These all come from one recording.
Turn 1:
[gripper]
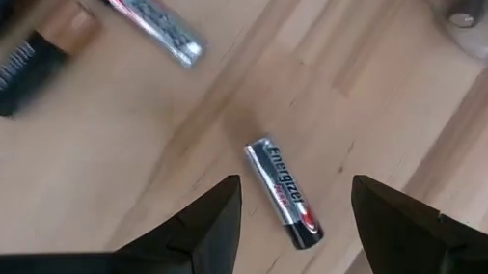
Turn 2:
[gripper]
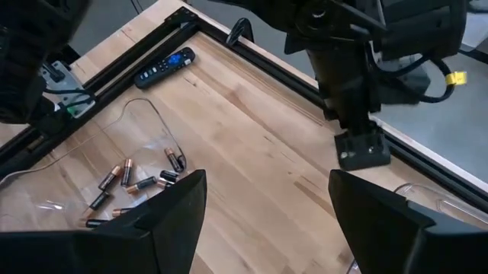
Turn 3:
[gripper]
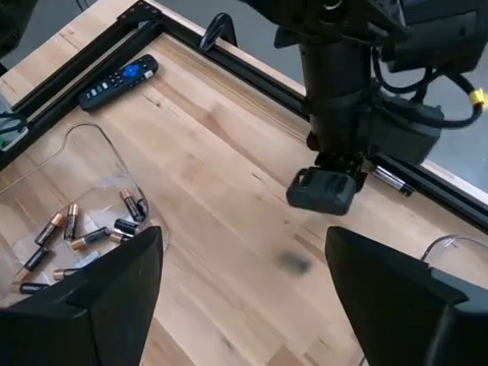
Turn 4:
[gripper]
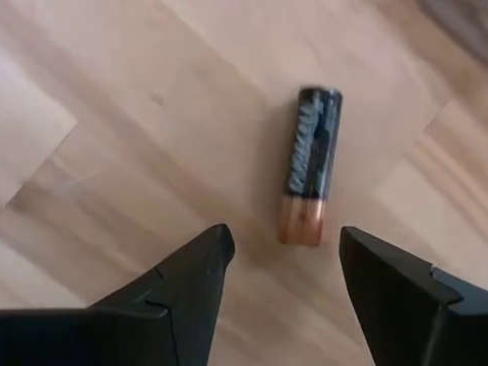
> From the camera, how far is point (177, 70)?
4.0 inches
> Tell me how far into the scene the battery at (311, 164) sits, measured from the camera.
3.8 inches
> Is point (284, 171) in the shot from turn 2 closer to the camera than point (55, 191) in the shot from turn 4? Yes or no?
No
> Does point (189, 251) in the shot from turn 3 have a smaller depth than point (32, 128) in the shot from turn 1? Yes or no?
No
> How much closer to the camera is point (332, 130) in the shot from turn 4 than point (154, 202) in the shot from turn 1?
1.5 inches
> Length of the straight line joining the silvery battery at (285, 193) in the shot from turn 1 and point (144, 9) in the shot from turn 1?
3.6 inches
